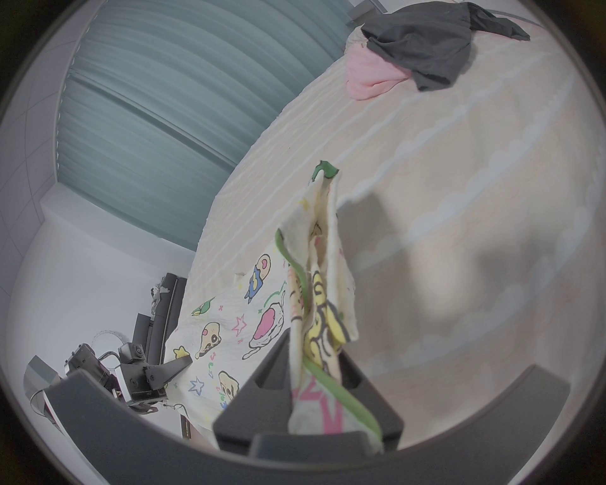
**What's the distance between pixel (250, 200) and pixel (298, 106) in millimetres? Digits only.**
522

**What's the distance between pixel (383, 121) and pixel (374, 310) in millimetres? Digits only.**
230

**What's the distance between pixel (189, 183) and pixel (392, 317) in millimetres? Digits only.**
1932

**Is distance camera to pixel (383, 121) smaller than 80 millimeters? Write 1 for yes and 0 for no.**
0

**Which object lies further away from the lens, pixel (250, 200) or pixel (298, 106)?**
pixel (298, 106)

**Pixel (189, 183) is how far from the camera in millimetres? Digits only.**
1430

**Guess how far pixel (394, 160) is from the lens. Measure in millimetres. Digits only.**
143

**What distance is pixel (374, 310) from the camera at in millimetres? Digits only.**
109

